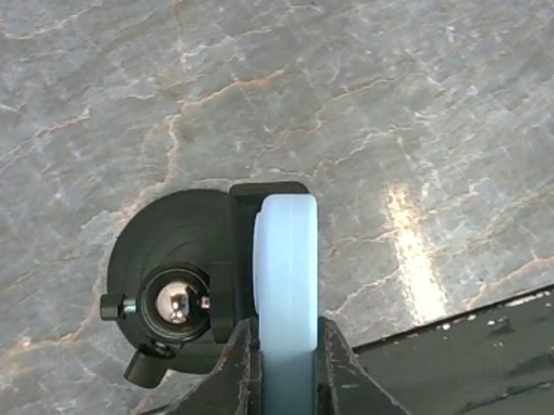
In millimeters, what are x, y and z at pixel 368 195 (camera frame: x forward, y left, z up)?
(376, -59, 7)

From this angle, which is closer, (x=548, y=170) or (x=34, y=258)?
(x=34, y=258)

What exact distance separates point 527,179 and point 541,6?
115mm

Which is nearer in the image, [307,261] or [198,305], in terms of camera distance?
[307,261]

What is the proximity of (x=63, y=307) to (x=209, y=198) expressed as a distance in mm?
113

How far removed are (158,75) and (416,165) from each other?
0.563 ft

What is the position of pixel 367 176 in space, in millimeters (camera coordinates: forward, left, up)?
(376, -58, 20)

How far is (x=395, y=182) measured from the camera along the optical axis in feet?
1.24

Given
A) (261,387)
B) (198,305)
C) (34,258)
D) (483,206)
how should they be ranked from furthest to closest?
(483,206) → (34,258) → (198,305) → (261,387)

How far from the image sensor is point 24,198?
0.36 meters

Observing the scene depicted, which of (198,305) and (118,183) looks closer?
(198,305)

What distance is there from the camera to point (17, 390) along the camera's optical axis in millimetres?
355

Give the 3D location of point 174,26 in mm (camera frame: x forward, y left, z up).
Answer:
(370, 62, 111)

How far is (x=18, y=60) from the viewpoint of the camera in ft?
1.19

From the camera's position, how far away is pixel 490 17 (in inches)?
15.22

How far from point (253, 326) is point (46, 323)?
0.26 m

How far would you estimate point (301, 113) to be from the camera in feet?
1.23

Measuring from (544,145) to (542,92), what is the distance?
0.113 feet

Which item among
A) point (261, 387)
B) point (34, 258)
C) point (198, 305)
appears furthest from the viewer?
point (34, 258)

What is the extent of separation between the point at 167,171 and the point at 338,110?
4.50 inches

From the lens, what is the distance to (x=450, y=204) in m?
0.38

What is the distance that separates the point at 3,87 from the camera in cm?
36.0

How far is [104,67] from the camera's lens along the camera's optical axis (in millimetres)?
365
